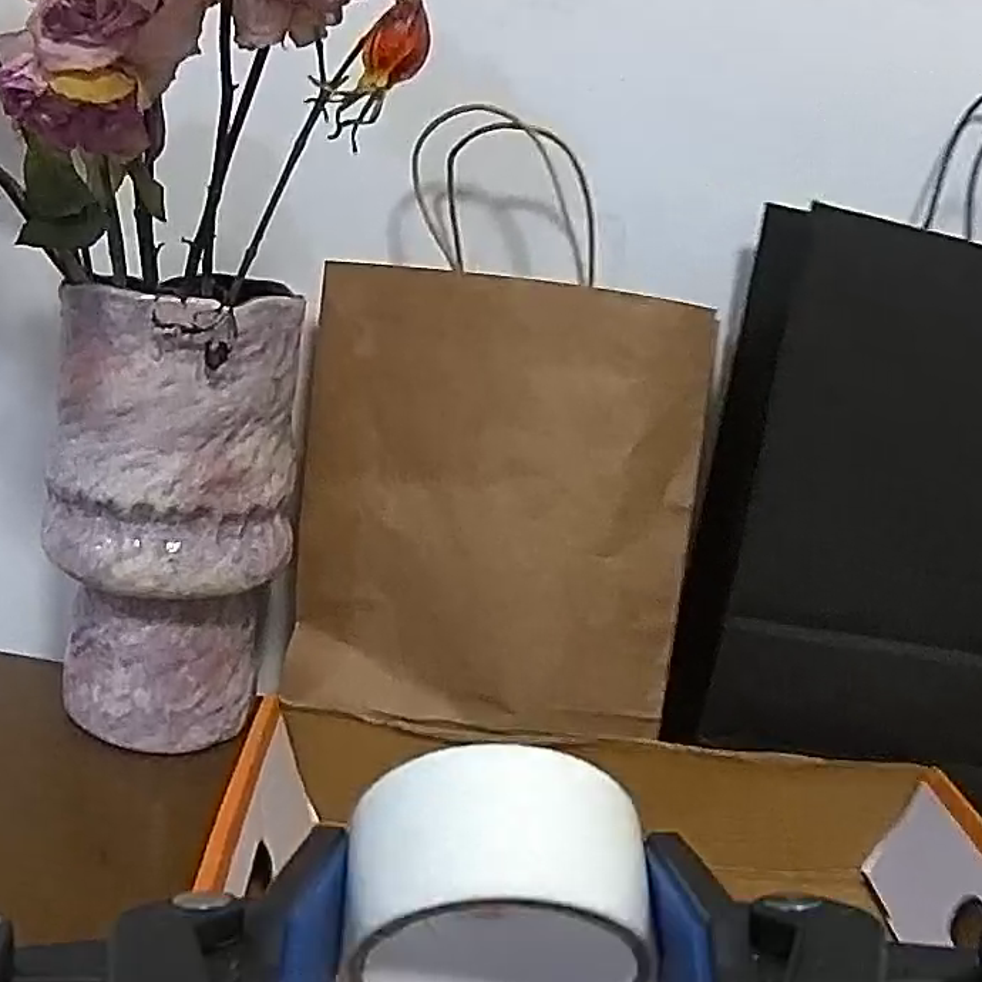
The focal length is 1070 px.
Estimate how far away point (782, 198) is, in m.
0.543
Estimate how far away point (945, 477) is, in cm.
48.0
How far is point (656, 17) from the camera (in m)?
0.513
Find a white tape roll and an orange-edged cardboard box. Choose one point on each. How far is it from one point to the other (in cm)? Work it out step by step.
White tape roll: at (494, 860), depth ≈ 12.6 cm
Orange-edged cardboard box: at (890, 840), depth ≈ 50.8 cm
Gap across the image ≈ 22.0 cm
Depth gap = 50.8 − 12.6 = 38.2 cm
Total distance = √(gap across the image² + depth gap²) = √(22.0² + 38.2²) = 44.1 cm
